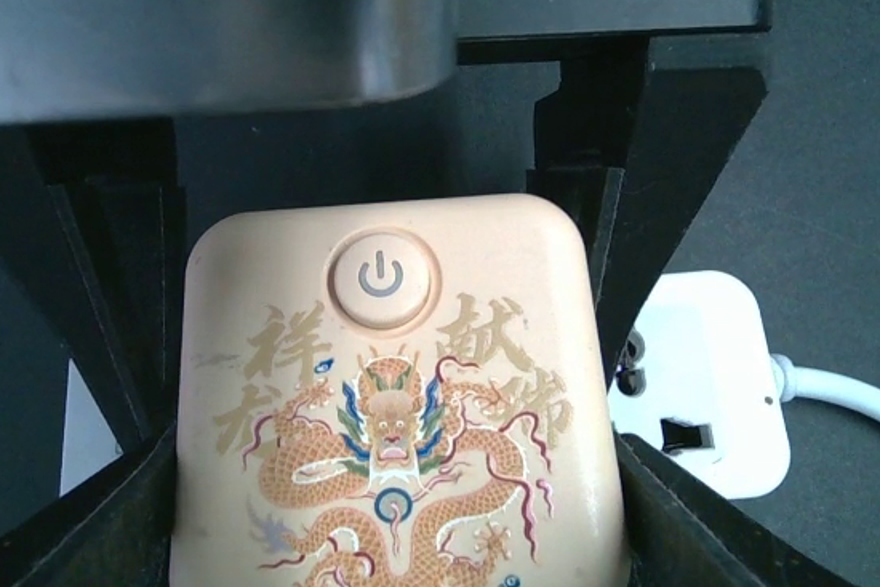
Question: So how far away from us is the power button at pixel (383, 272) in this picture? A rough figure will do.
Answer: Around 9 cm

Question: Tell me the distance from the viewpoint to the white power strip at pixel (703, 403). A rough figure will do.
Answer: Around 14 cm

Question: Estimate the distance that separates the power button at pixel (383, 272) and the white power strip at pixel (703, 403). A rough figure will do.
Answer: Around 9 cm

